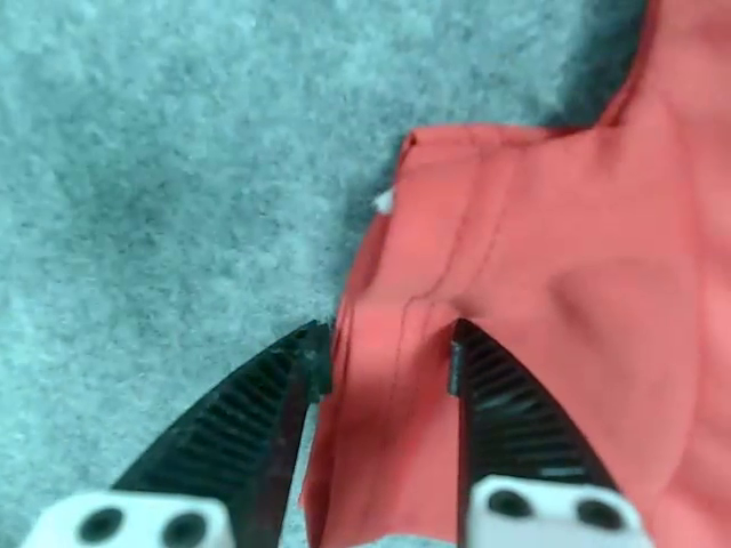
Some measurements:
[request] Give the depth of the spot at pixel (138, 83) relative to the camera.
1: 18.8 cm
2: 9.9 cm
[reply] 2
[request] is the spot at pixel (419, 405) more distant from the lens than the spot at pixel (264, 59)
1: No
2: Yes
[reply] 2
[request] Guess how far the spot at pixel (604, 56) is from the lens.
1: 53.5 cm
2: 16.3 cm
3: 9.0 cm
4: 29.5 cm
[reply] 3
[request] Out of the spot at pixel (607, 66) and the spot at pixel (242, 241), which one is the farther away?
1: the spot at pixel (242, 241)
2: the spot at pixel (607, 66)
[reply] 1
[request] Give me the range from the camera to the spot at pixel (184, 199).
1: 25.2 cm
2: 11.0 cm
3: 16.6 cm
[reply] 2
